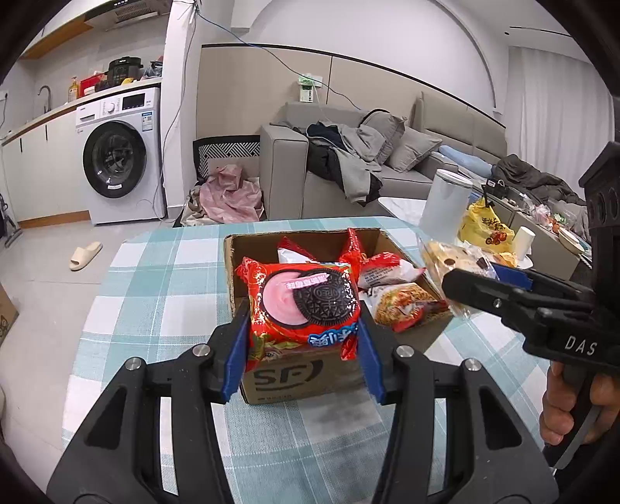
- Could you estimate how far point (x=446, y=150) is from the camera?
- 2144 mm
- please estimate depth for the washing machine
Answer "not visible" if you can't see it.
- 1240 mm
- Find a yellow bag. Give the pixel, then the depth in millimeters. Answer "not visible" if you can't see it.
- (x=484, y=224), 865 mm
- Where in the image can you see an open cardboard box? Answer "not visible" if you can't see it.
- (x=294, y=377)
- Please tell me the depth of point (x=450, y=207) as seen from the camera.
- 769 mm
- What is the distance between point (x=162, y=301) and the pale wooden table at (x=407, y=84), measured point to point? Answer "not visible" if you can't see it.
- not visible
